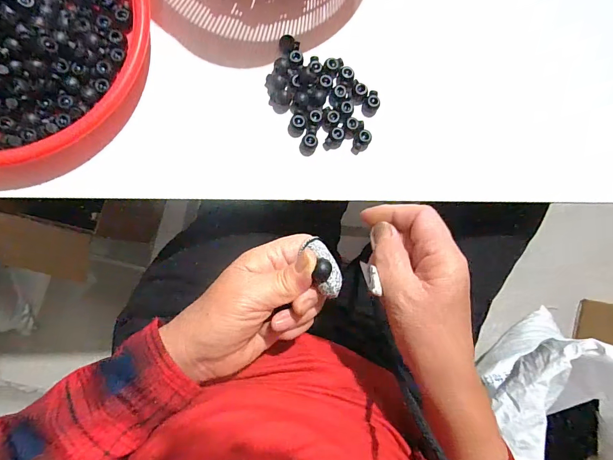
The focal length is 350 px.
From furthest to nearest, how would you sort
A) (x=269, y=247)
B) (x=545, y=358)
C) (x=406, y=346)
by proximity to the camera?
1. (x=545, y=358)
2. (x=269, y=247)
3. (x=406, y=346)

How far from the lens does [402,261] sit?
0.244 meters

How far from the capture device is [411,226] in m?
0.258

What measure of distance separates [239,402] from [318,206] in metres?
0.241

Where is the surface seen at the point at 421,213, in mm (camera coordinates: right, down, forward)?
(83, -12, 256)

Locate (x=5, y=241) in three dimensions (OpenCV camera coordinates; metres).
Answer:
(-0.582, 0.023, 0.684)

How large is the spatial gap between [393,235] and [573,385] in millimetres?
555

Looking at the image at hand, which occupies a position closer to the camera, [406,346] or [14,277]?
[406,346]

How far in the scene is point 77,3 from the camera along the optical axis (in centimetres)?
30.4

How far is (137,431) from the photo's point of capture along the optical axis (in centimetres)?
25.2

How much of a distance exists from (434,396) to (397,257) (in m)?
0.093

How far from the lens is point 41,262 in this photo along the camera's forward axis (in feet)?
2.459

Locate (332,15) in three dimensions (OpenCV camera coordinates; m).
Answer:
(0.026, -0.208, 0.346)

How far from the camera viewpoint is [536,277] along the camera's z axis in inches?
38.29

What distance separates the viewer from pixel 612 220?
869 mm

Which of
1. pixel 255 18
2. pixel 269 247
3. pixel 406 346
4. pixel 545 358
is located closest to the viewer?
pixel 406 346

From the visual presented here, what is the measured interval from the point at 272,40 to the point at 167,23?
0.098 meters

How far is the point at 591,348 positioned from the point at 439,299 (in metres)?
0.400

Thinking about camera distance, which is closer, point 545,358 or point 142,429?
point 142,429

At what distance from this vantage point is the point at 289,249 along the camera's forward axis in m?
0.263

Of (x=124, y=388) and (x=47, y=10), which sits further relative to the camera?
(x=47, y=10)

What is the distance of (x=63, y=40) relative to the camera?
0.960 feet

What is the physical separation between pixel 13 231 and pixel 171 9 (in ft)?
2.008
